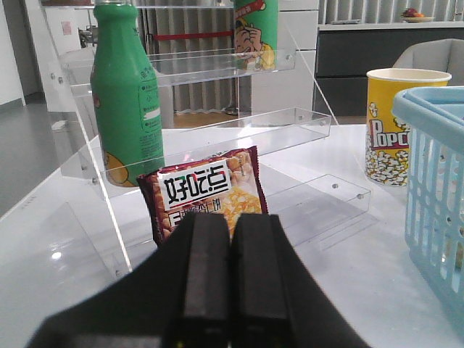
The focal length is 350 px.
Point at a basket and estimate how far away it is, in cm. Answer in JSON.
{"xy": [432, 110], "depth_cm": 31.7}
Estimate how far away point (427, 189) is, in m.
0.357
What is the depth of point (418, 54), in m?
1.598
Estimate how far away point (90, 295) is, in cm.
37.4
